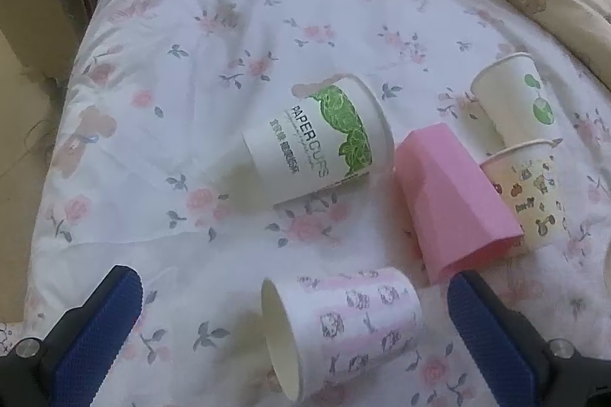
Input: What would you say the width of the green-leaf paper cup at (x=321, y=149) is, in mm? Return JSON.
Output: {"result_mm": 57}
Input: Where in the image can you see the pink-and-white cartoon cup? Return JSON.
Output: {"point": [345, 331]}
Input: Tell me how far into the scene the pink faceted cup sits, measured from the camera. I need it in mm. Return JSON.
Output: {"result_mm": 201}
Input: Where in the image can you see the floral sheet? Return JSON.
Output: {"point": [204, 37]}
